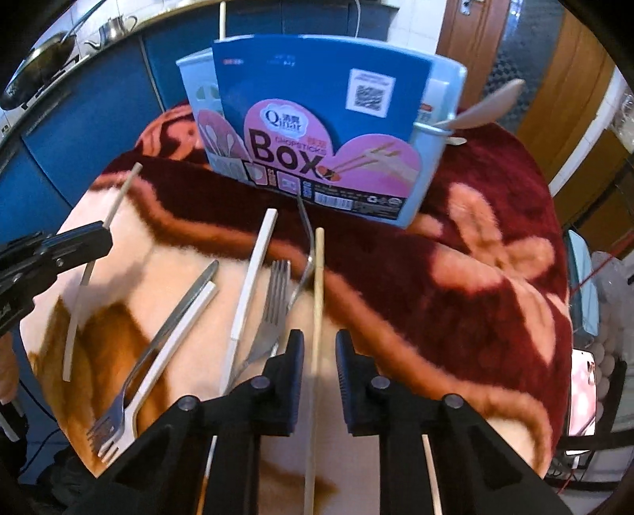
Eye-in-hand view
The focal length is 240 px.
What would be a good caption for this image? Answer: A gripper hovers over scattered forks and chopsticks on a plush blanket.
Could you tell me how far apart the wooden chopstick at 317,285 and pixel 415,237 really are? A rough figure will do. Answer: Approximately 79 mm.
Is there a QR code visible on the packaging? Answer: Yes, there is.
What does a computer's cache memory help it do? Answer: Reach frequently used data faster.
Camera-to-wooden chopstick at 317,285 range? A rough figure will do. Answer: Approximately 140 mm.
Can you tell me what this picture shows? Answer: A robot's dark gripper jaws reach over a fluffy patterned blanket holding forks, chopsticks and other thin sticks, with a blue and pink box in a light blue container behind them and blue kitchen cabinets in the background.
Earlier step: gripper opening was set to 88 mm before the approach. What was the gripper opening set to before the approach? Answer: The gripper opening was set to 88 mm.
